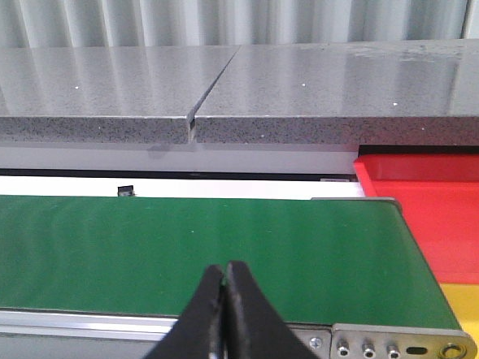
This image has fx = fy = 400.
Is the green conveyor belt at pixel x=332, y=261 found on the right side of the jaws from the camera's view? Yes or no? Yes
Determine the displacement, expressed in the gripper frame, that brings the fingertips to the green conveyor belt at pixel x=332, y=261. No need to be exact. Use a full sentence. The fingertips will meet the green conveyor belt at pixel x=332, y=261 after a gripper-frame move of 8 centimetres to the right, 8 centimetres down and 16 centimetres forward.
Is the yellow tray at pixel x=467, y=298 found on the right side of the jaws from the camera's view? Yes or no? Yes
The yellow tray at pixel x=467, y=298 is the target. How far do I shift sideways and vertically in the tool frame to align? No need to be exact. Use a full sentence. To line the gripper up with the yellow tray at pixel x=467, y=298 in its own frame, it should move 19 centimetres to the right and 13 centimetres down.
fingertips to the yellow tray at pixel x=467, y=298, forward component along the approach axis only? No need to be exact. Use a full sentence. The remaining forward travel before the fingers are even with the yellow tray at pixel x=467, y=298 is 17 centimetres.
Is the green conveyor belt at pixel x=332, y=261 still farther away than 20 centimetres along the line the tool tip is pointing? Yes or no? No
